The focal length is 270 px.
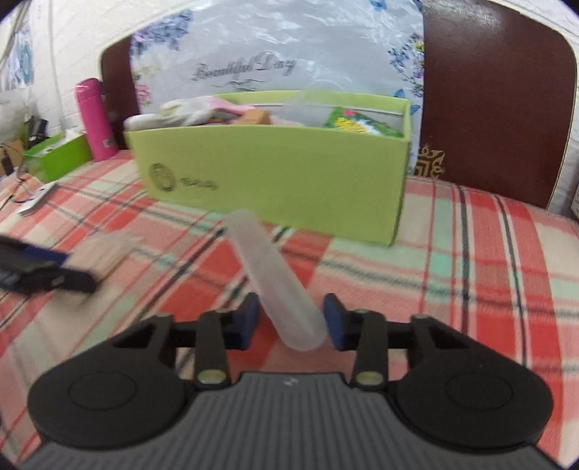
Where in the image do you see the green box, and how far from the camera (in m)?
(275, 174), 0.197 m

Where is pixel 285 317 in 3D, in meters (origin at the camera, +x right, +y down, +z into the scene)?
(-0.002, 0.042, 0.132)

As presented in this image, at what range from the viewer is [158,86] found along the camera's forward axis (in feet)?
1.25

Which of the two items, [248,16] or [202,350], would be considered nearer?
[202,350]

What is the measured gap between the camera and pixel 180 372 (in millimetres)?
124

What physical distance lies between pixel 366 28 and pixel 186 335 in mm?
328

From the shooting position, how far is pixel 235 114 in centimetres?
27.4

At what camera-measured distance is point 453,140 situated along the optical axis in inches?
10.35

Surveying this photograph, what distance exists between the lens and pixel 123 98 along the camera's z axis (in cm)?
43.6

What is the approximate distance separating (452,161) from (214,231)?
283 mm

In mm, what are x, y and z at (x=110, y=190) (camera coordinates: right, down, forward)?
(-262, -64, 326)

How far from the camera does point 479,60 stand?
193 mm

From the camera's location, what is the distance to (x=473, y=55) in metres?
0.19

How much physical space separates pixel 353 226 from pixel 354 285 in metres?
0.05

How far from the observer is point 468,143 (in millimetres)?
255

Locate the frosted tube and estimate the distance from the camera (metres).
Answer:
(275, 282), 0.147 metres

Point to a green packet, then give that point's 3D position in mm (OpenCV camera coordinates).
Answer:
(358, 123), at (54, -87, 195)

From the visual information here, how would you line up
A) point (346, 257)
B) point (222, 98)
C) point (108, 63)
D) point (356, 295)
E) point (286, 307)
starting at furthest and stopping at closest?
point (108, 63) → point (222, 98) → point (346, 257) → point (356, 295) → point (286, 307)

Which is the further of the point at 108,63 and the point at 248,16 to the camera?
the point at 108,63

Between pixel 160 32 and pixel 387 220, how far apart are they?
1.498 ft
